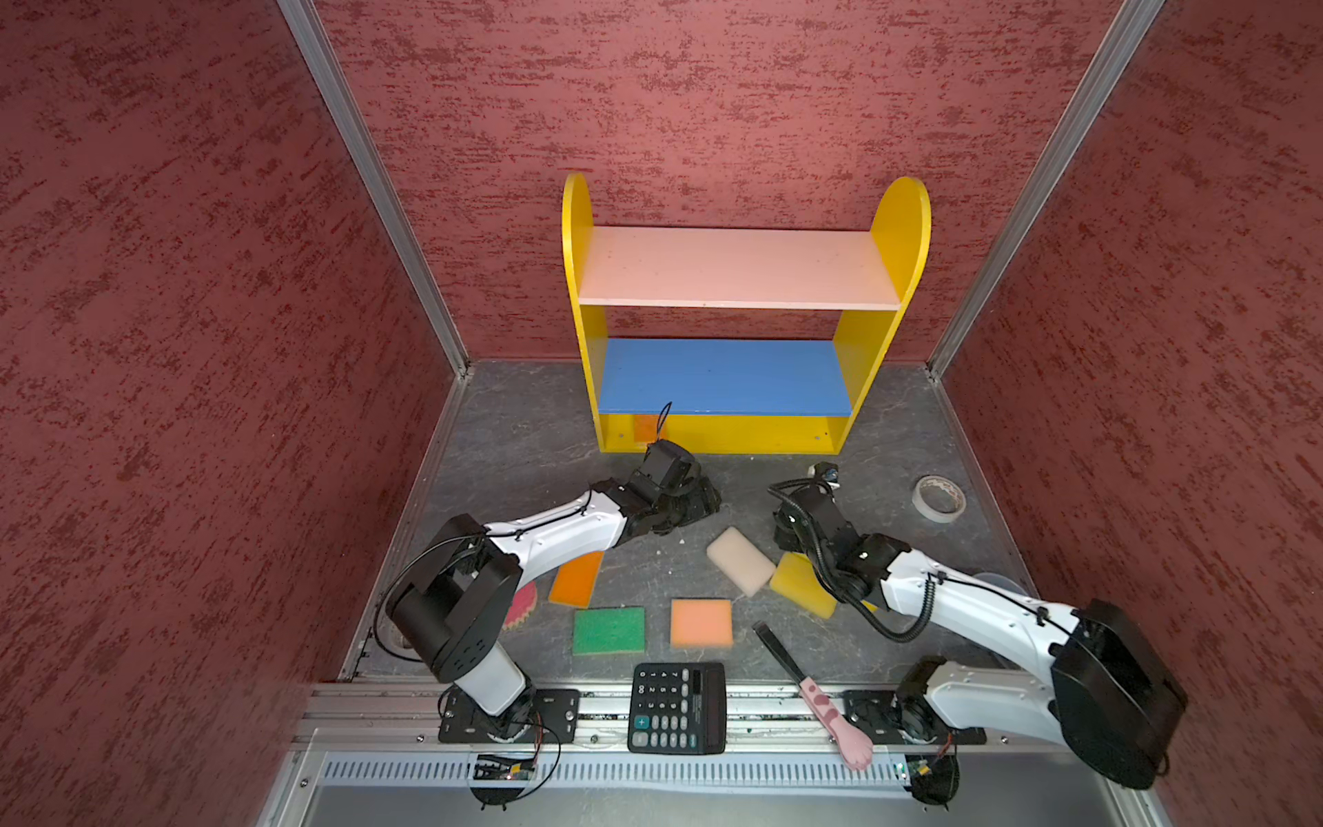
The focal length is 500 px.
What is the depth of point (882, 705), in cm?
75.6
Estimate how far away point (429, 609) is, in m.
0.462
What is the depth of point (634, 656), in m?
0.810
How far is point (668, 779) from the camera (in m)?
0.709
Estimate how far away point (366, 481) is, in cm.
90.0
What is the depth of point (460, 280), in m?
1.095
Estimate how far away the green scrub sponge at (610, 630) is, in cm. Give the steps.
True size ≈ 12.3 cm
Edge pixels: (572, 630), (647, 630)
Size in pixels = 647 - 572 = 75 px
Depth = focal length · true size / size in pixels = 500 · 12.3 / 75 = 82.0 cm
